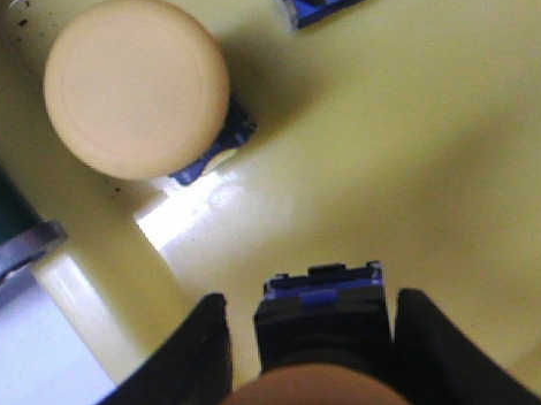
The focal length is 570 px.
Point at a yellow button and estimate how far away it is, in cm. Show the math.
Position in the image: (136, 83)
Opposite edges: (71, 23), (202, 153)
Size in the image = sqrt((202 - 71)^2 + (153 - 23)^2) = 185 px
Physical size: about 3.9 cm
Distance from the camera = focal length * physical size / size in the image = 570 * 3.9 / 185 = 12.0 cm
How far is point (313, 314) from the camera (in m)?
0.104
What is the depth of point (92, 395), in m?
0.201
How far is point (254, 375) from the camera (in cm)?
20.4
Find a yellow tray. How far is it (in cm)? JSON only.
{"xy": [471, 131], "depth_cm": 20.3}
